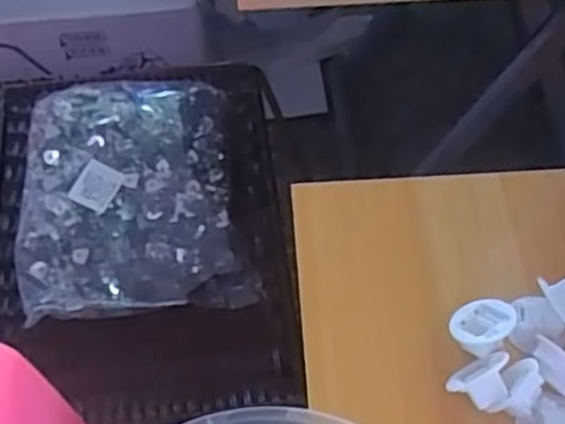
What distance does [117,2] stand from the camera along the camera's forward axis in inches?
37.73

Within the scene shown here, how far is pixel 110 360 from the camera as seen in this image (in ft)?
1.87

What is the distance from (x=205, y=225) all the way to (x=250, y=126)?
0.14 metres

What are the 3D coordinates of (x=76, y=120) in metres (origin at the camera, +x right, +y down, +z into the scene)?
(-0.169, -0.074, 0.615)

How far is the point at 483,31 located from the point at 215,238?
690mm

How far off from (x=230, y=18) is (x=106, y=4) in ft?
1.00

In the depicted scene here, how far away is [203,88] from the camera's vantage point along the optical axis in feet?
2.16

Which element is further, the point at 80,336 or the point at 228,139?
the point at 228,139

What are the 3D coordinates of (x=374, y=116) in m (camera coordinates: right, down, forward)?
(0.145, -0.149, 1.142)

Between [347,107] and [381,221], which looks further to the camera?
[347,107]

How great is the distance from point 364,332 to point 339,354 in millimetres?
20

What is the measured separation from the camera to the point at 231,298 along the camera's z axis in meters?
0.57

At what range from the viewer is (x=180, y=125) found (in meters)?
0.62

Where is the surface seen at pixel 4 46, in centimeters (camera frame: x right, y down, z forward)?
(-35.0, -20.7, 96.1)

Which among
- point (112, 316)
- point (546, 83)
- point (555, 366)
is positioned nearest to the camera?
point (555, 366)

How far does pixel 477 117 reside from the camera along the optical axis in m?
0.83

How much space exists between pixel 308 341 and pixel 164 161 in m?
0.26

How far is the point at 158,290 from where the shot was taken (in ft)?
1.86

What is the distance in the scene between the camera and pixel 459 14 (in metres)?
1.11

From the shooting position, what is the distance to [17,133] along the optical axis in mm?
690

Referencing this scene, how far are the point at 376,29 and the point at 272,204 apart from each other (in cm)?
63.4

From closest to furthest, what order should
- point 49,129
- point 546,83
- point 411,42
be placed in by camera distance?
point 49,129
point 546,83
point 411,42
